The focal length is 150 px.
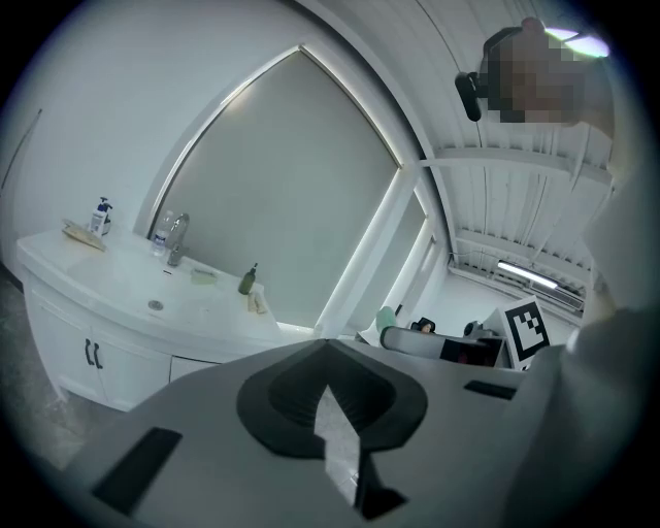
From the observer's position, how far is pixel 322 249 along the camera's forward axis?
1.318 meters

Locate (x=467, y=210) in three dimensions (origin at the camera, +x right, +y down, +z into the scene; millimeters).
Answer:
(2084, -791, 1809)

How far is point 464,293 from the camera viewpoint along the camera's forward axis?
2.819m

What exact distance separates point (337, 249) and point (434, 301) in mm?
3131

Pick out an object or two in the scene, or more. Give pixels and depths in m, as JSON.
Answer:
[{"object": "small pale green dish", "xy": [203, 273], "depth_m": 0.636}]

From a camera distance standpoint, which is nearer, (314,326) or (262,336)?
(262,336)

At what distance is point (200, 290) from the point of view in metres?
0.604

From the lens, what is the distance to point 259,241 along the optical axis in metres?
1.017

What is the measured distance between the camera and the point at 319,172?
3.562ft

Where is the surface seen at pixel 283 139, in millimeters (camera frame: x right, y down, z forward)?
(-306, -837, 866)

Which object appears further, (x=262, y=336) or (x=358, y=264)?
(x=358, y=264)

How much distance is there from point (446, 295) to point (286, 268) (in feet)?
11.909

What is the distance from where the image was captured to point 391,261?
1.883m

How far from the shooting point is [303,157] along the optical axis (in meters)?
0.984

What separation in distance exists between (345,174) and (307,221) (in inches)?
20.83

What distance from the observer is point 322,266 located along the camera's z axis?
54.16 inches

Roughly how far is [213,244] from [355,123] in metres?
1.496

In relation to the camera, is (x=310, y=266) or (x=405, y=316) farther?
(x=405, y=316)
